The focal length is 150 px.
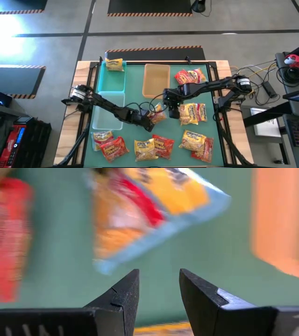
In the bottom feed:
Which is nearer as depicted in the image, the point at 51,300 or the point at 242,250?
the point at 242,250

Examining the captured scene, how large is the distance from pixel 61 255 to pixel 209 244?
197 millimetres

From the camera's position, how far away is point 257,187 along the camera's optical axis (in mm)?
172

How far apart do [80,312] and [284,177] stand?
0.234 metres

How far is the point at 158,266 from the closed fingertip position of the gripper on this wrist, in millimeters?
81

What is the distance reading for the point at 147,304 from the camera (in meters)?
0.193

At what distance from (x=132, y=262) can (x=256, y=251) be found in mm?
146

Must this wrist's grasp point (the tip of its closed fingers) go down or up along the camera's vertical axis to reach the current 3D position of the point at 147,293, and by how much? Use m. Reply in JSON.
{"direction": "down", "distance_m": 0.033}

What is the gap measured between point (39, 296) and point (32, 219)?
11.2 cm

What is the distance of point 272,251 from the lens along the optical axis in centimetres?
16.9

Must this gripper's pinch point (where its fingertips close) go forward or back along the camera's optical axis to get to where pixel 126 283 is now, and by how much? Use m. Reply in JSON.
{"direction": "back", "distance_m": 0.030}

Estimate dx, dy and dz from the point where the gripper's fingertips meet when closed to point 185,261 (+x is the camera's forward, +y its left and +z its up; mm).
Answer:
(76, -34, 7)

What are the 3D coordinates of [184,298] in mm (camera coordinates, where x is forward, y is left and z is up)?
(95, -23, -29)

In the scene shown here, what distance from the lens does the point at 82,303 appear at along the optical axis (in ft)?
0.677

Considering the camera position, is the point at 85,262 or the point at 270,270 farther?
the point at 85,262

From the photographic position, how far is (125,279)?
0.086 meters

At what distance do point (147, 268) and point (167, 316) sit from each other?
2.56 inches

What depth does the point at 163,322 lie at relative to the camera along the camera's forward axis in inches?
7.47

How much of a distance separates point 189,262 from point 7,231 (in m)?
0.218

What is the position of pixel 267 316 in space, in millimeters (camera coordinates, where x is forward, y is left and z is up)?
(39, -31, -17)

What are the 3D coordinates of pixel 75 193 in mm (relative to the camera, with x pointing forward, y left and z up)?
(205, 99, 80)

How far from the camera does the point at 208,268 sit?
0.595ft

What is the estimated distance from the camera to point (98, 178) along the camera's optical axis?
0.172 metres

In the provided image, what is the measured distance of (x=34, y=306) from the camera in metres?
0.218
